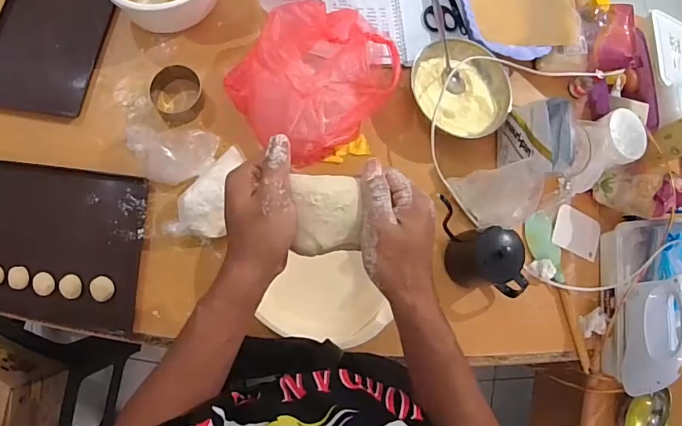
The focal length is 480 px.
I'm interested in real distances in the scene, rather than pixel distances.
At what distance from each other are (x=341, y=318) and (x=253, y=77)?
14.47 inches

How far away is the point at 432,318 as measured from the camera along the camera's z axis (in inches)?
15.91

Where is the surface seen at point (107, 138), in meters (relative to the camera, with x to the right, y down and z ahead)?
(-0.367, -0.114, 0.692)

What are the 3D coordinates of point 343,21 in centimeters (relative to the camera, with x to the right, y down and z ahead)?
(0.7, -30.6, 73.4)

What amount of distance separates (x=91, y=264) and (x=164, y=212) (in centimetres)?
14.2

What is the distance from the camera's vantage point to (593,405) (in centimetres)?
75.4

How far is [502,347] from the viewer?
741 millimetres

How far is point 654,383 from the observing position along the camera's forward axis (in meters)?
0.641

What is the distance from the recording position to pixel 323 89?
668 millimetres

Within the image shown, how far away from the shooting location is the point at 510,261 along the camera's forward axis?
0.644 metres

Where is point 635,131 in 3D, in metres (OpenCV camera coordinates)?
(0.492, -0.124, 0.689)

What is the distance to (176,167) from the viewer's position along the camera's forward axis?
0.692 meters

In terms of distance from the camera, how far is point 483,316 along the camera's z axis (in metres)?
0.738

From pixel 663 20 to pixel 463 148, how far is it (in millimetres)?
579

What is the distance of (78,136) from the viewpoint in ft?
2.268

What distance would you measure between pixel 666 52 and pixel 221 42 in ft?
2.894

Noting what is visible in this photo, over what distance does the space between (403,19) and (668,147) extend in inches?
21.91
